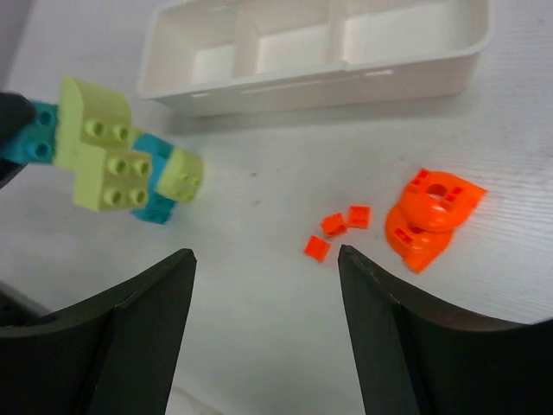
### What is the separation between the fingertips and the long white plastic tray at (221, 56)?
Options: 0.279 m | 0.474 m
0.279 m

### The blue lego at (33, 144) sits on which side of the fingers, left or right?
Options: left | right
left

### What distance along the pointing axis separates the jaws from the yellow-green brick at (179, 183)?
Options: 0.142 m | 0.508 m | 0.269 m
0.142 m

### 0.016 m forward along the gripper axis — would that still leave it short of the pale yellow-green lego at (112, 176)?
Options: No | Yes
Yes

### Forward distance along the approach axis, fingertips to the blue lego at (33, 144)?
Options: 0.048 m | 0.024 m | 0.096 m
0.048 m

### Could you work out how far sideways the hand needs to shift to line up with the yellow-green brick at (179, 183)?
Options: left by 0.086 m | right by 0.086 m
left by 0.086 m

